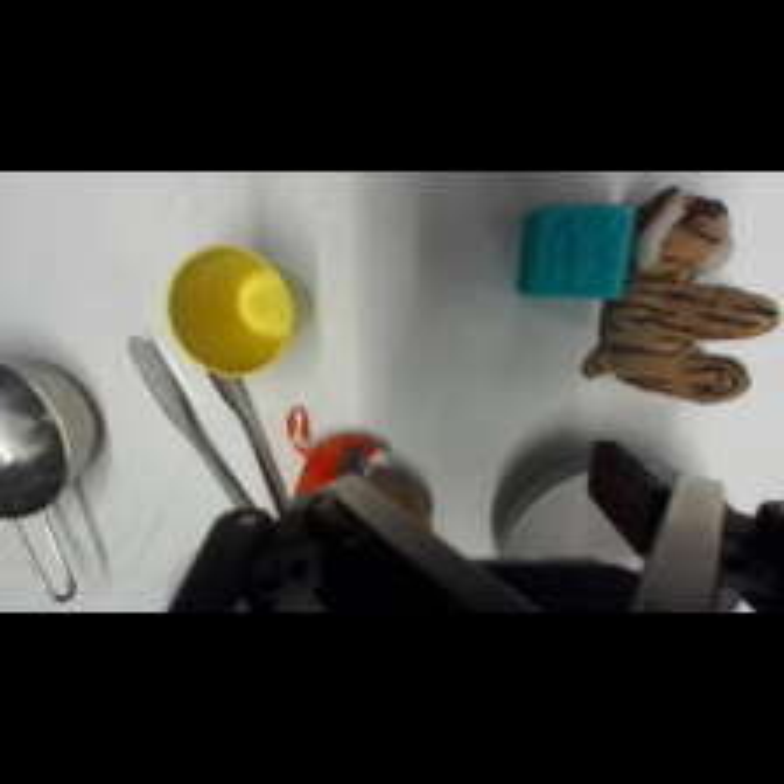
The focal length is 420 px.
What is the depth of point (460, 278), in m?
0.313
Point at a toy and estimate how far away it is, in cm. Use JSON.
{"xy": [649, 337], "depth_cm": 26.8}
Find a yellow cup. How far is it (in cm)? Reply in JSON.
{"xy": [229, 309], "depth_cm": 31.5}
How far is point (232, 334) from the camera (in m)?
0.310
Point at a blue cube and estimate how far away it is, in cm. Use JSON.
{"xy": [568, 250], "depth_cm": 26.2}
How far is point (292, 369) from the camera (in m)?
0.338
